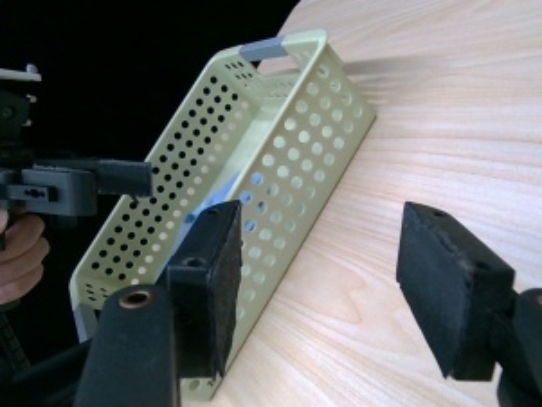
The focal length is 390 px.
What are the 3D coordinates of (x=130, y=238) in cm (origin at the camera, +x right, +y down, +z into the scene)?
(-15.8, 4.0, 44.6)

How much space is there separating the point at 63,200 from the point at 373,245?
0.613ft

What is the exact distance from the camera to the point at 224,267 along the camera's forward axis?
8.0cm

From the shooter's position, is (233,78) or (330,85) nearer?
(330,85)

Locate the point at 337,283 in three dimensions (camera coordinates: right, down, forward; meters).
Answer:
(0.046, 0.055, 0.267)

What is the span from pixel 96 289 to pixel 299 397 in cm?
25.7

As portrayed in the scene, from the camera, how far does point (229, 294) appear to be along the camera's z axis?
85 millimetres

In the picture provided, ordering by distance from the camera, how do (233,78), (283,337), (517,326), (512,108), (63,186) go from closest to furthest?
(517,326) → (63,186) → (512,108) → (283,337) → (233,78)

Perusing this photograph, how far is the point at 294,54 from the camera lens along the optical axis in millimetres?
321

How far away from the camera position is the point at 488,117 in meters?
0.24

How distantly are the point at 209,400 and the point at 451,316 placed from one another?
273 mm

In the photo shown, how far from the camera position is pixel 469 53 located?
280mm

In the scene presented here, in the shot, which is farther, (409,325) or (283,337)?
(283,337)

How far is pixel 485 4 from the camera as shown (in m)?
0.29

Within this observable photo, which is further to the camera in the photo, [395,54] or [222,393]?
[395,54]

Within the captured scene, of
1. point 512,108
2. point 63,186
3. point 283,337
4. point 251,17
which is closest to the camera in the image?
point 63,186

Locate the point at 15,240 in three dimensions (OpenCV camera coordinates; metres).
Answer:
(-0.176, 0.025, 0.273)

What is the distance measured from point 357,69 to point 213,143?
0.18 m

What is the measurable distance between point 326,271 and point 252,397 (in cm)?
10.1

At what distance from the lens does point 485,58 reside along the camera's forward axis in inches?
10.51

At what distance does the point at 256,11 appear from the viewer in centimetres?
99.0

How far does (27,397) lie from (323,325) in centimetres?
21.7

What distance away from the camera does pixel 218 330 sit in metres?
0.07
